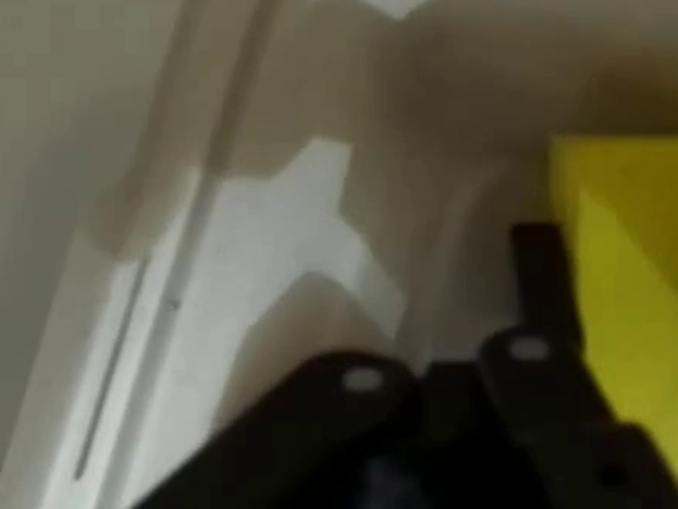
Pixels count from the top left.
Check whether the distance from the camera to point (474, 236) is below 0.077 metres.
No
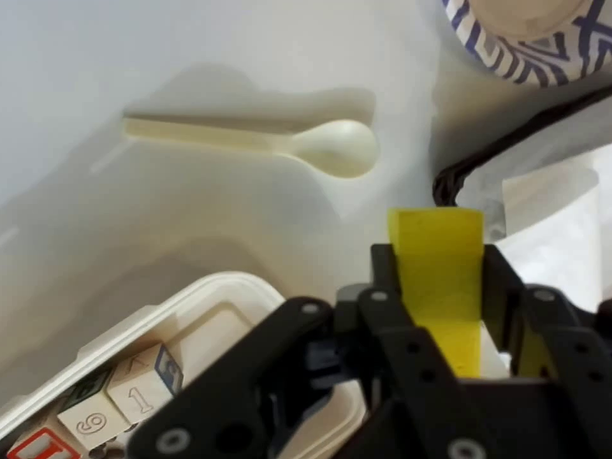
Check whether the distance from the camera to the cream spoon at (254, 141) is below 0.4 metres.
Yes
